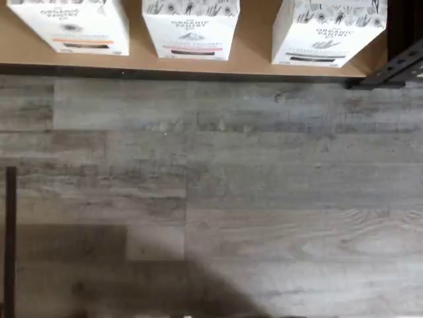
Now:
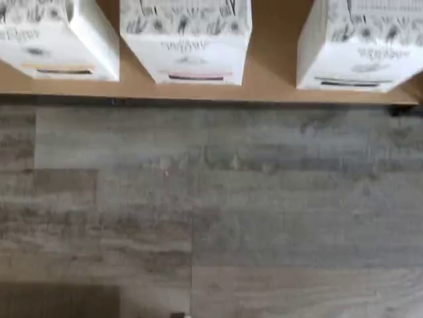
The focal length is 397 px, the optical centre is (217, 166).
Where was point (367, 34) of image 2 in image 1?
[322, 17]
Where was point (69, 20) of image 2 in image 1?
[104, 2]
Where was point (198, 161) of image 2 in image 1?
[191, 124]
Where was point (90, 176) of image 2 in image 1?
[101, 136]
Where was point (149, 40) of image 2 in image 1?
[163, 19]
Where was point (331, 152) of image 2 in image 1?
[298, 117]
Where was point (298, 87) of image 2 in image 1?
[272, 63]
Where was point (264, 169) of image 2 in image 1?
[244, 131]
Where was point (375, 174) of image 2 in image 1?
[333, 135]
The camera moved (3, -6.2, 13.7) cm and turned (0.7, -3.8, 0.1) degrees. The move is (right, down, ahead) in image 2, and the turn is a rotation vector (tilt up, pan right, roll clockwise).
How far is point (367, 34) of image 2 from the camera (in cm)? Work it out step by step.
Same point in image 1: (322, 17)
Lens distortion: small
With the camera's turn undone = (322, 17) rotated by (-0.7, 3.8, -0.1) degrees = (350, 19)
Shift in x = 350 − 367 = -17 px
Pixels from centre = 350 − 217 = 133 px
Depth = (focal length × move right − pixels from centre × move ahead) / shift = (397 × 3 − 133 × 13.7) / (-17) = (1191 − 1822.1) / (-17) = -631.1 / (-17) = 37.1 cm
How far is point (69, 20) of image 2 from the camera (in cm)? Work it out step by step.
Same point in image 1: (104, 2)
Lens distortion: small
With the camera's turn undone = (104, 2) rotated by (-0.7, 3.8, -0.1) degrees = (132, 10)
Shift in x = 132 − 69 = 63 px
Pixels from centre = 132 − 217 = -85 px
Depth = (focal length × move right − pixels from centre × move ahead) / shift = (397 × 3 − (-85) × 13.7) / 63 = (1191 − (-1164.5)) / 63 = 2355.5 / 63 = 37.4 cm
